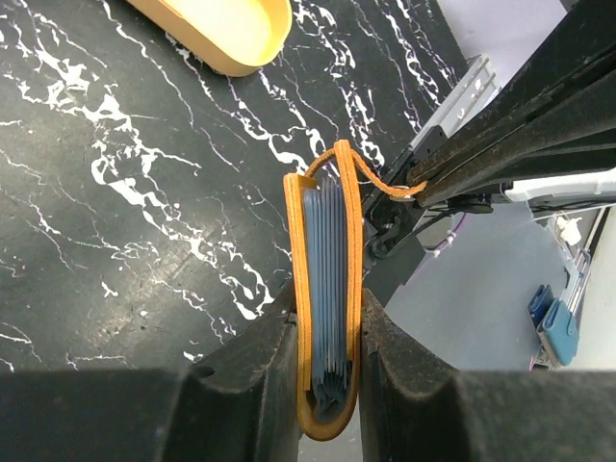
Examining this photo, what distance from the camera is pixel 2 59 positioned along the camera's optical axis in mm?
318

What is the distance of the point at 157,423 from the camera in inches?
1.22

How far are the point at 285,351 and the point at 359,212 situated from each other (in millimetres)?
40

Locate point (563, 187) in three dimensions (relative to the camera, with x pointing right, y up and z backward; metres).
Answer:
(0.452, 0.078, -0.702)

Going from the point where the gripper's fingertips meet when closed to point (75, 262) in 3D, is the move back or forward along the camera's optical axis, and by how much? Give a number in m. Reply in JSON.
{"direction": "forward", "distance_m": 0.191}

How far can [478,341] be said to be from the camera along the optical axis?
25.71 inches

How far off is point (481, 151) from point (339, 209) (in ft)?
0.188

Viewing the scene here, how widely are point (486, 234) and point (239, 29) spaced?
0.491 m

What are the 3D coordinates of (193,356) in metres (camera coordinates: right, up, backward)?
(-0.105, -0.117, -0.392)

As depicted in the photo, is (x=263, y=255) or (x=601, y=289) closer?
(x=263, y=255)

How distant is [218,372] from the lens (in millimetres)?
39

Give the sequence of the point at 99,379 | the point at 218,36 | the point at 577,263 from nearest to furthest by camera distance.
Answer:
the point at 99,379, the point at 218,36, the point at 577,263

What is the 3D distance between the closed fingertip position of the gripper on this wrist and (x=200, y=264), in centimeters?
27.2

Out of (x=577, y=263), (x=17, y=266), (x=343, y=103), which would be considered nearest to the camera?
(x=17, y=266)

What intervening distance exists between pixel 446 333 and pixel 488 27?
0.482m

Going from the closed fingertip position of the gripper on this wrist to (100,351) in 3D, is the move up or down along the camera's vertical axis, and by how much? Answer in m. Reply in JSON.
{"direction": "down", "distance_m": 0.080}

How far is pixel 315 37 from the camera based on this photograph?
1.584 ft

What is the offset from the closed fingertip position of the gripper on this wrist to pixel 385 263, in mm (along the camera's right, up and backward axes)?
(93, -23, -386)

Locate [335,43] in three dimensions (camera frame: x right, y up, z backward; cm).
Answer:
(3.4, 22.6, -50.1)

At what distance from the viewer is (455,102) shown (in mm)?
633

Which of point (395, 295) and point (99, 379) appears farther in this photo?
point (395, 295)

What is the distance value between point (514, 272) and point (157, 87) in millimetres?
645

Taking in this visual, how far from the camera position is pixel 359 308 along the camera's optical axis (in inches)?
4.17

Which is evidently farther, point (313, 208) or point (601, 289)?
point (601, 289)

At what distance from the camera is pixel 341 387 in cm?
10.9

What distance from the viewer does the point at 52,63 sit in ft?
1.102

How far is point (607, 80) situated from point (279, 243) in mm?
366
